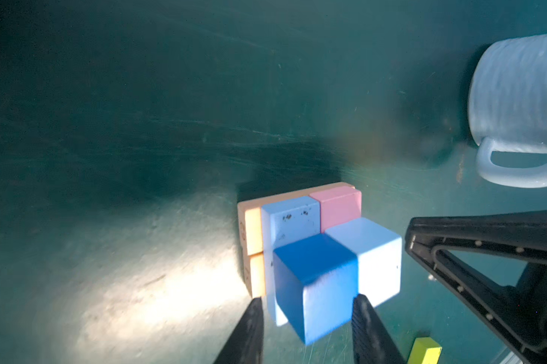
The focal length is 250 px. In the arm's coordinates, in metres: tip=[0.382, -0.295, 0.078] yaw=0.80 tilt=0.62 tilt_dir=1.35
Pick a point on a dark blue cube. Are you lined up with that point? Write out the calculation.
Dark blue cube: at (314, 266)
Where the gripper would land if it went straight down: (283, 283)
Offset right in the image: about 0.014 m
Offset up in the image: about 0.006 m
Image right, in the arm's axes = (cos(yaw), sin(yaw)) = (cos(0.80), sin(0.80)) = (0.697, 0.717)
Image up, in the arm's axes = (-sin(yaw), cos(yaw)) = (-0.717, 0.697)
Move = offset right * image right + offset up * image up = 0.014 * (0.697, 0.717) + 0.006 * (-0.717, 0.697) = (0.005, 0.014) m
Goal = tip + move = (0.382, -0.295) + (0.005, 0.014) = (0.387, -0.281) m
Length of the move = sqrt(0.005^2 + 0.014^2) = 0.015 m
Lined up (within 0.02 m)? 0.015 < 0.02, so yes
